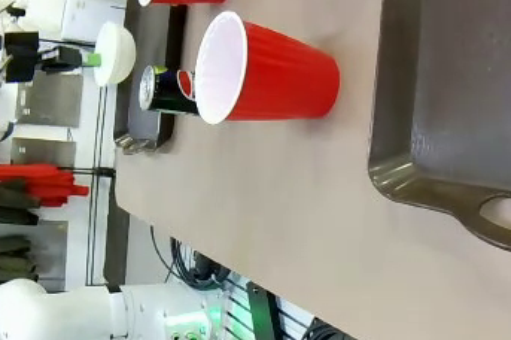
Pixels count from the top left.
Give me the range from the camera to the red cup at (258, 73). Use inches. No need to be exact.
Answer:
roughly 16 inches
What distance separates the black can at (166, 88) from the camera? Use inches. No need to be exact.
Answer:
roughly 23 inches
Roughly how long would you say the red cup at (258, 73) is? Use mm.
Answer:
roughly 127 millimeters
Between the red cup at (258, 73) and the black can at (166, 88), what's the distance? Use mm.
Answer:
roughly 203 millimeters
